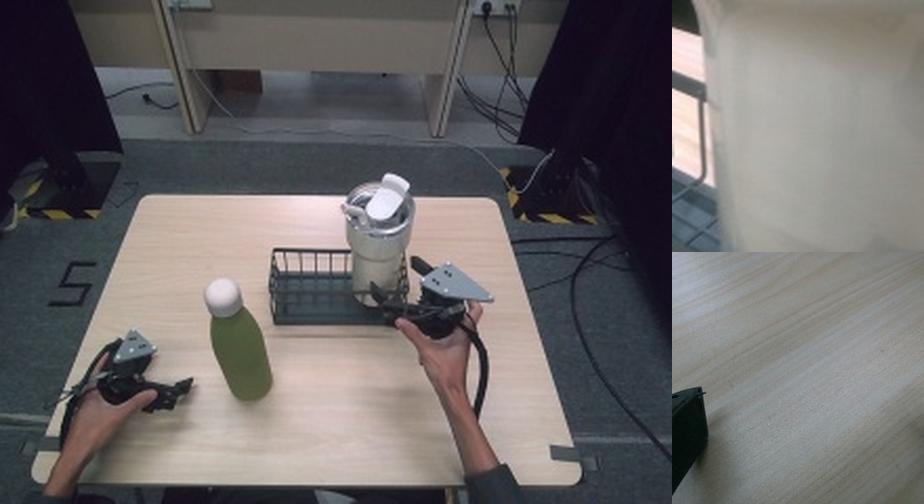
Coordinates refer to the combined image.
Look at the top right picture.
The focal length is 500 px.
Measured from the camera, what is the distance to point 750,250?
5.49 inches

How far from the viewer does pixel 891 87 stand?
10.1cm

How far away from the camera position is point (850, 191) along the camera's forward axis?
0.115m

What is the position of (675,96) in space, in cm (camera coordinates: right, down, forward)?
(-11.3, -2.7, 45.0)

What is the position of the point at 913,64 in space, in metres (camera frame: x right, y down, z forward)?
(0.023, -0.012, 0.099)

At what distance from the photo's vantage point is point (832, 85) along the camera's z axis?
0.102 meters

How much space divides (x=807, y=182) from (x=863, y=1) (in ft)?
0.151

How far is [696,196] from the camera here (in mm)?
274

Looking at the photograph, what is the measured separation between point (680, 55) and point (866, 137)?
0.450m

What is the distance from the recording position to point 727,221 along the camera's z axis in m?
0.144

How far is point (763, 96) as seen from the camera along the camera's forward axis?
4.31 inches

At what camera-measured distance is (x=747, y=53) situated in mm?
106

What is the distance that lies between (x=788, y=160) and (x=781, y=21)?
34mm

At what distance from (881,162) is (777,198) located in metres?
0.028
